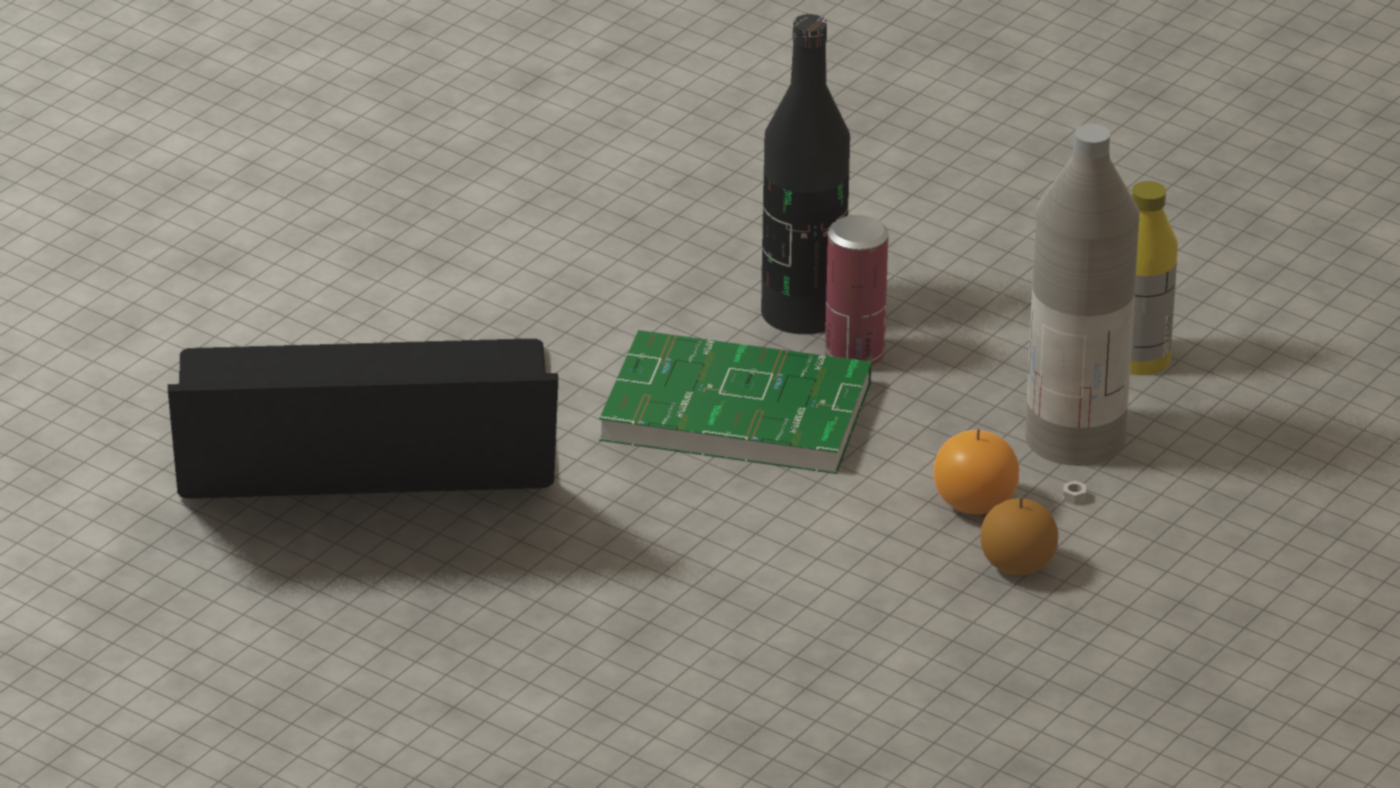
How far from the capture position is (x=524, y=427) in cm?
484.0

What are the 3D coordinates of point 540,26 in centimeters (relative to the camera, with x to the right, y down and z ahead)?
(-15.5, -35.8, 559.5)

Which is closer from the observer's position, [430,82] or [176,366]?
[176,366]

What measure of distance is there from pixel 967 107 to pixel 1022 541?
0.78 meters

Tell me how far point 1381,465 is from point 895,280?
0.50 m

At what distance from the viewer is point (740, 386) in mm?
5038

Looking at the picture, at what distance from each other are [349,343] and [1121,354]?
2.281 feet

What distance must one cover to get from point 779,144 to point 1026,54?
0.57 metres

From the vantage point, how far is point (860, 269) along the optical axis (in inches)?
198.40

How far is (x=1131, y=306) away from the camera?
4922mm

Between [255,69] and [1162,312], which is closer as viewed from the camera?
[1162,312]

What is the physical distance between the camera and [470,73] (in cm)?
552.0

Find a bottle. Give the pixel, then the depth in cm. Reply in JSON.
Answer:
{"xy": [802, 187], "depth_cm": 506.3}

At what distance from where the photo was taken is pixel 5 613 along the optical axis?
4.79m

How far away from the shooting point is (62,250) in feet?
17.23

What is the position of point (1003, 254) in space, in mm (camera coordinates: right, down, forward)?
(278, -128, 5263)

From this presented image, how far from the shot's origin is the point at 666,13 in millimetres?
5618
